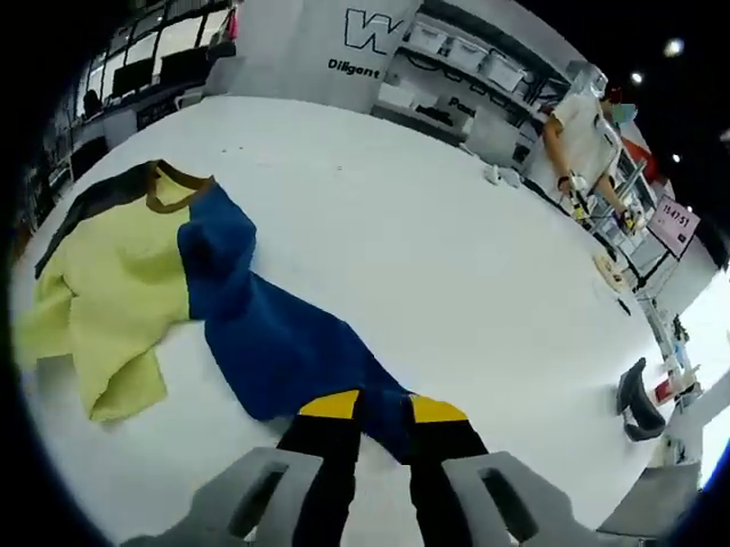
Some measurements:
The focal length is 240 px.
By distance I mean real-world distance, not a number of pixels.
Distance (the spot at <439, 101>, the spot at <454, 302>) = 101.0 inches.
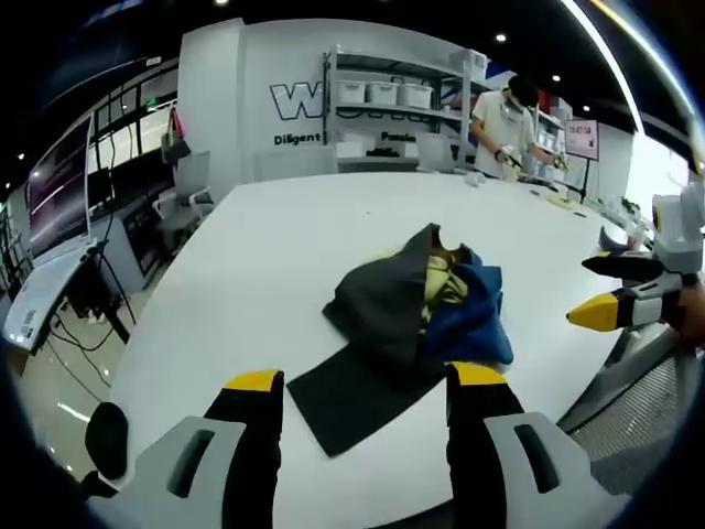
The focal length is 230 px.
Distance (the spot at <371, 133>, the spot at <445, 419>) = 116.3 inches.
